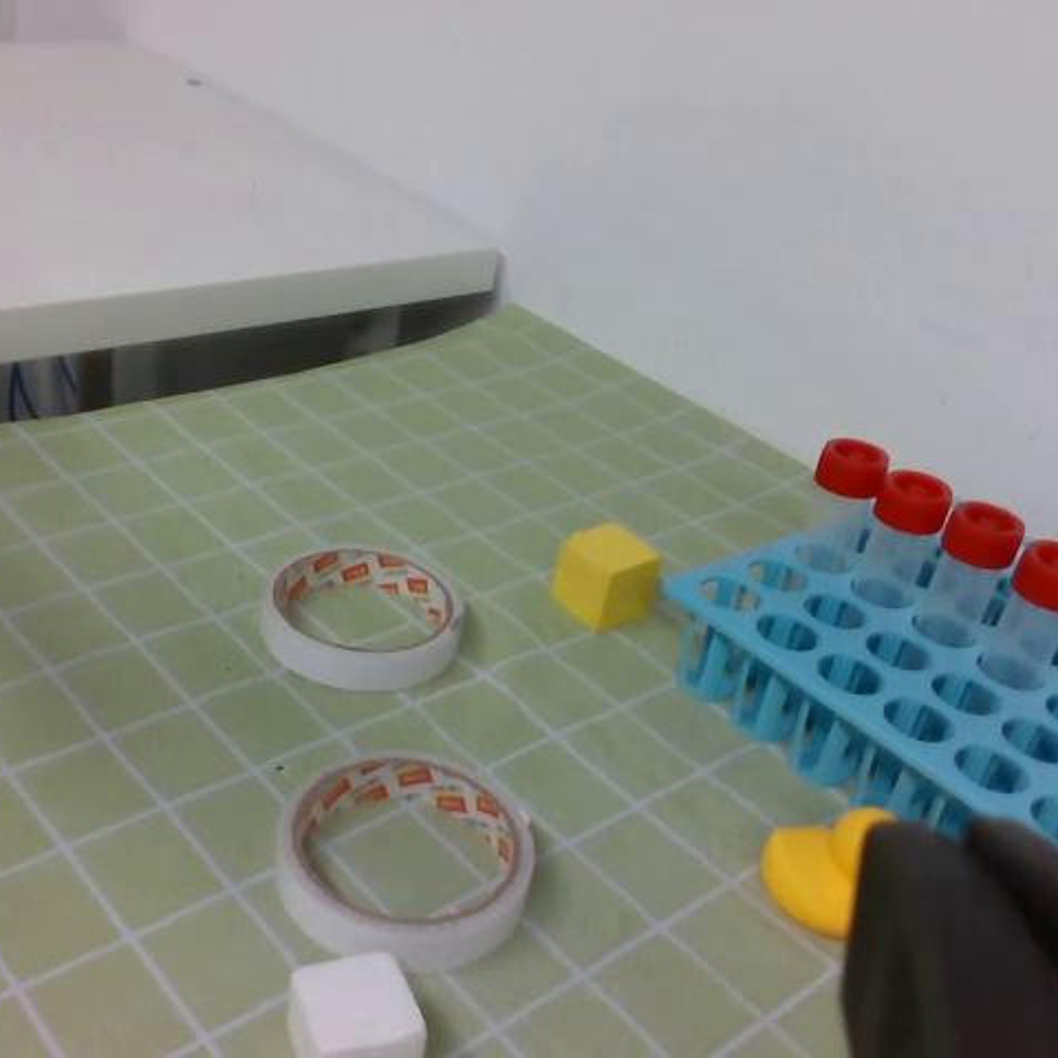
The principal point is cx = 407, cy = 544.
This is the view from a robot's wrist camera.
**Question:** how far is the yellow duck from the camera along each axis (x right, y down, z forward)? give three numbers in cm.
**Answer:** [15.1, 11.6, 50.1]

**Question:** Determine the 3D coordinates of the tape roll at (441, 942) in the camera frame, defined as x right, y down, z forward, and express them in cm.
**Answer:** [1.2, 13.5, 46.0]

